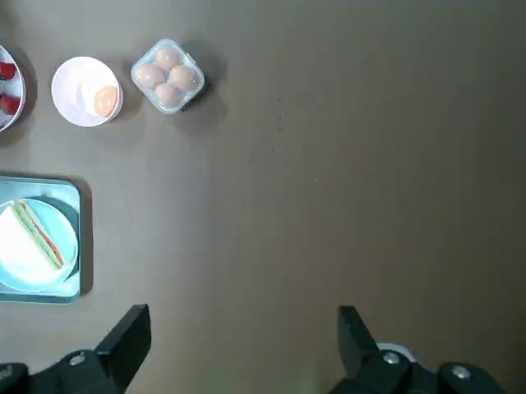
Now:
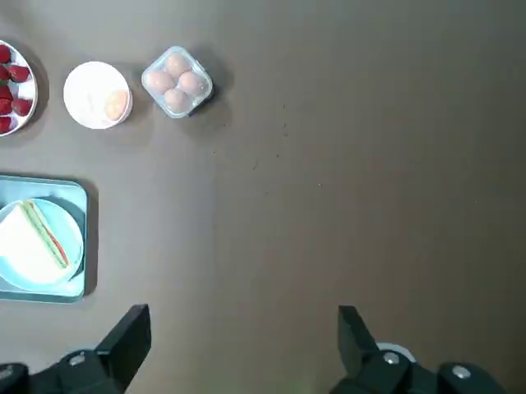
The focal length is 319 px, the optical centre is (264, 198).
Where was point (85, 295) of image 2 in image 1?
[81, 295]
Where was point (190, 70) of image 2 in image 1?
[181, 63]
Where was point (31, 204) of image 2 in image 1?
[23, 205]
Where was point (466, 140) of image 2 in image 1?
[467, 131]
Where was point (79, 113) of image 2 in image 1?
[68, 110]
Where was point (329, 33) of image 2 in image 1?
[325, 22]
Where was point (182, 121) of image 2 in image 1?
[175, 117]
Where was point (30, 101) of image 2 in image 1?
[18, 99]
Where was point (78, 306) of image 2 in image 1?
[74, 306]
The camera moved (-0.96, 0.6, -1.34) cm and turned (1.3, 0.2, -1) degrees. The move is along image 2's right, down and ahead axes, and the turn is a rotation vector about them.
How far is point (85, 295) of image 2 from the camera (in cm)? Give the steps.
Match in image 1: (81, 295)
Lens distortion: small
Without the rotation = (81, 295) rotated by (-1.3, -0.2, 1) degrees = (76, 300)
Parallax in x = 76 - 85 = -9 px, too small to triangulate
Depth: about 65.1 cm
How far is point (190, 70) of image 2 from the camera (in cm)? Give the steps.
Match in image 1: (181, 63)
Lens distortion: small
Without the rotation = (181, 63) rotated by (-1.3, -0.2, 1) degrees = (183, 70)
Parallax in x = 183 - 190 = -7 px, too small to triangulate
Depth: about 56.0 cm
